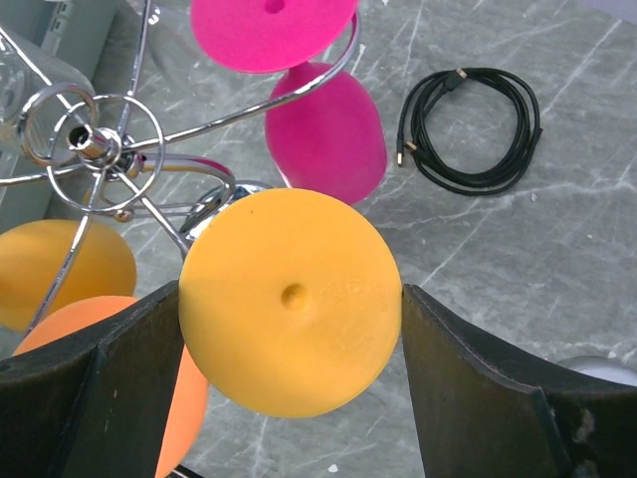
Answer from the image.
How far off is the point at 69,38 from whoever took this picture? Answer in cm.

45.3

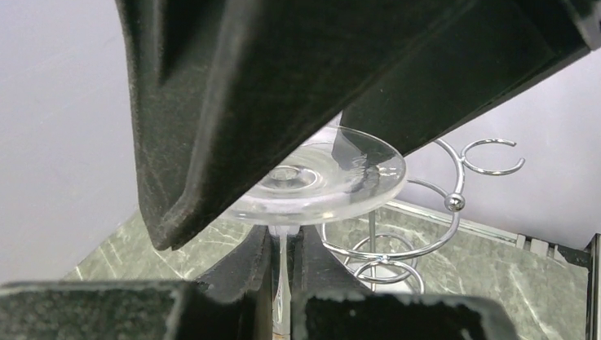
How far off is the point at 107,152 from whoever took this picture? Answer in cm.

60.1

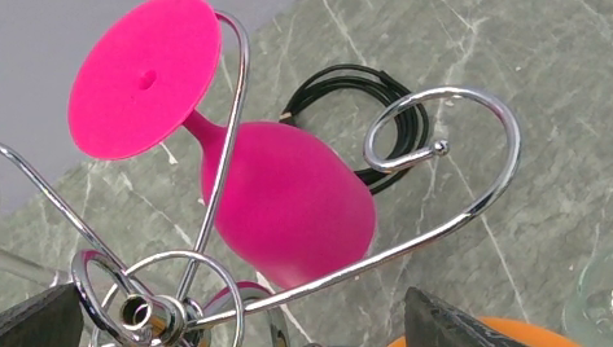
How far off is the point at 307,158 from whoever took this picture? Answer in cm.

30.0

